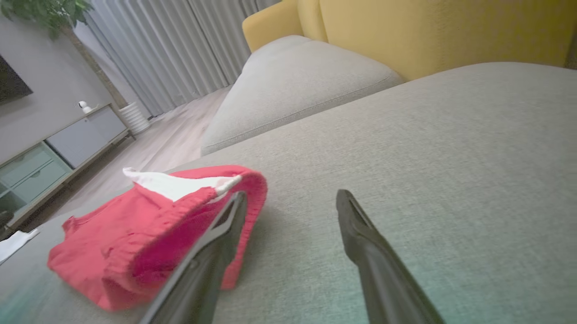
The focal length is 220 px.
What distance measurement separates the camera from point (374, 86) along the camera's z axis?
502mm

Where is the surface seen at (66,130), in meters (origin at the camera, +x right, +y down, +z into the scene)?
(-2.005, -0.452, 1.923)

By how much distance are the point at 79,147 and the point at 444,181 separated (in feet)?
9.105

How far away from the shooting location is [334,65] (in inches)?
24.64

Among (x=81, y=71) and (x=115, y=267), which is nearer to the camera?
(x=115, y=267)

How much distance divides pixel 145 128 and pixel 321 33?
8.859 ft

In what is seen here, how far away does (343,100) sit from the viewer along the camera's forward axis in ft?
1.675

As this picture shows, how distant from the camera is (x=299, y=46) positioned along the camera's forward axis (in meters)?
1.206

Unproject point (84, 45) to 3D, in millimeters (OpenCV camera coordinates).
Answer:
(-2580, -1707, 2670)

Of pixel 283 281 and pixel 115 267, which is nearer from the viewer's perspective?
pixel 115 267

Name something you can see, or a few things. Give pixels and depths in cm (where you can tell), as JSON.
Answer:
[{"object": "garment", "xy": [149, 230]}, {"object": "low cabinet", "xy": [58, 149], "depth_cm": 180.7}]

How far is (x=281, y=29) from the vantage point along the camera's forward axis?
90.84 inches

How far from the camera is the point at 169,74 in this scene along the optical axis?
3285mm

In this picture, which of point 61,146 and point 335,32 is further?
point 61,146

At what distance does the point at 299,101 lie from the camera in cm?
53.5

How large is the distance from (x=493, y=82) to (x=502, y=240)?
23.4cm

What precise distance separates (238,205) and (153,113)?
4.270 m

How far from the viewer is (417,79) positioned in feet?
1.113
